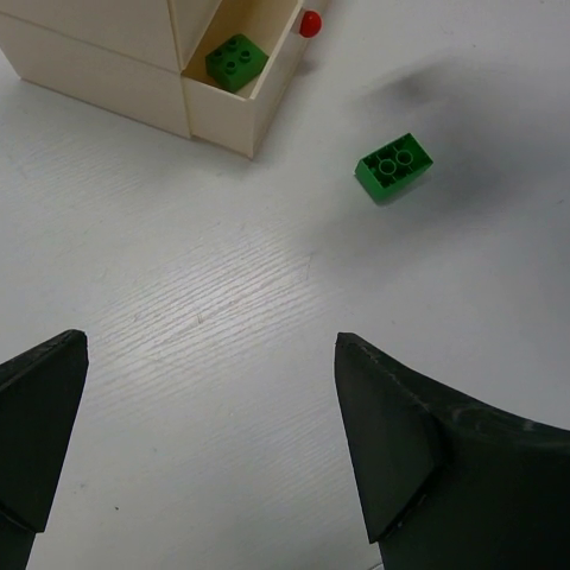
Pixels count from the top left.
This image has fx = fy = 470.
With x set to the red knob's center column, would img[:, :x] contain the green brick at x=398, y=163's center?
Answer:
No.
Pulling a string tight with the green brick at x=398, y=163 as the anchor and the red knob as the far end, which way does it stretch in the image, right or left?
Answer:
Left.
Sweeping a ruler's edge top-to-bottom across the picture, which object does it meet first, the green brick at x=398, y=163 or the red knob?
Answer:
The red knob.
